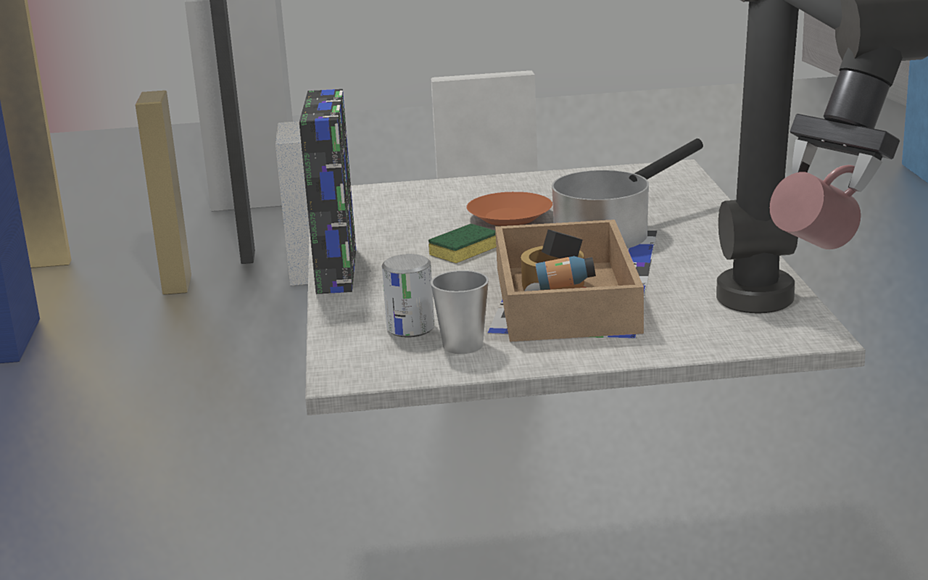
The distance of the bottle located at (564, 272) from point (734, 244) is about 26 centimetres.
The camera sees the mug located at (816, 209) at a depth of 169 centimetres.
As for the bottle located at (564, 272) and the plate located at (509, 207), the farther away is the plate.
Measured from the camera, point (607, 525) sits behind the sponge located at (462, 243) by 73 centimetres.
